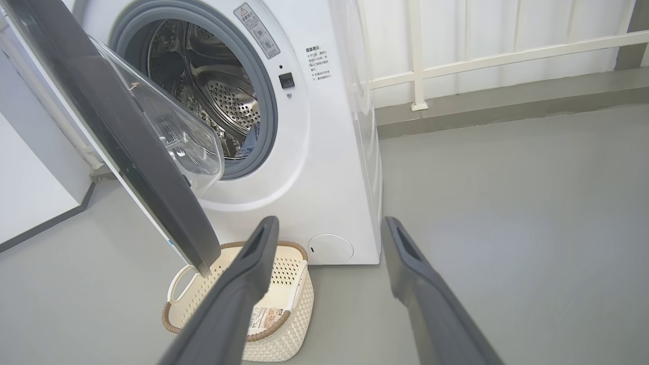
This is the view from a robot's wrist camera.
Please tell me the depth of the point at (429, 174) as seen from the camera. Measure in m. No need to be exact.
~0.89 m
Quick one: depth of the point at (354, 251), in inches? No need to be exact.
~23 in
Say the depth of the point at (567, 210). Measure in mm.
~615 mm
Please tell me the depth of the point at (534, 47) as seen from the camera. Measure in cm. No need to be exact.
~100 cm
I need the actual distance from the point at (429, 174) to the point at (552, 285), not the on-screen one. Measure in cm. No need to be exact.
~47 cm
